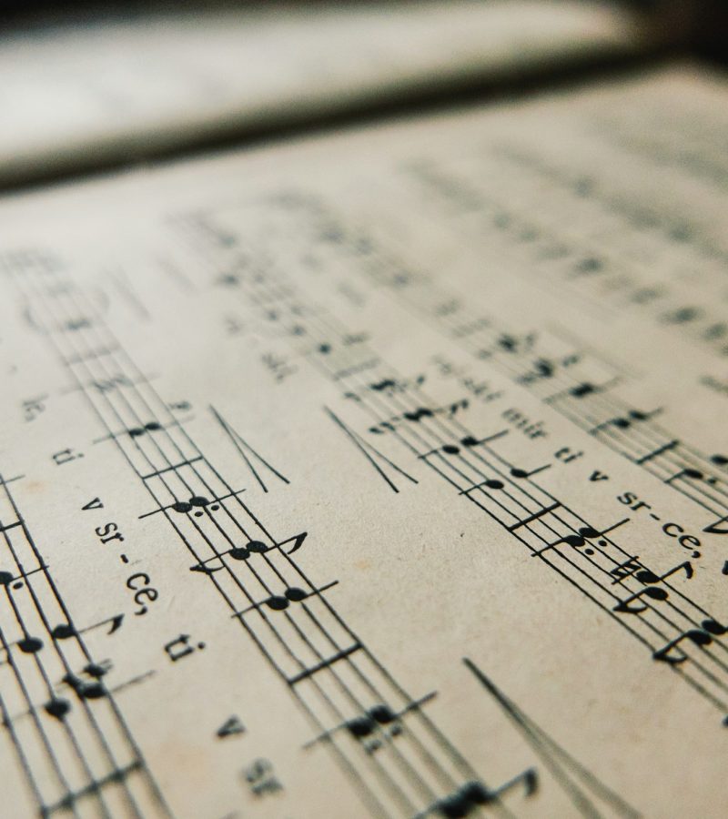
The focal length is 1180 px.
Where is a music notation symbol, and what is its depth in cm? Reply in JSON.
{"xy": [374, 722], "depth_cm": 9.9}
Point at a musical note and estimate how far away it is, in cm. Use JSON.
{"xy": [651, 588], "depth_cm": 11.1}
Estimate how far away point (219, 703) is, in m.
0.100
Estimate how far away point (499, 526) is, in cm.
11.8
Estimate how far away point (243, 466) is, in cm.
12.4
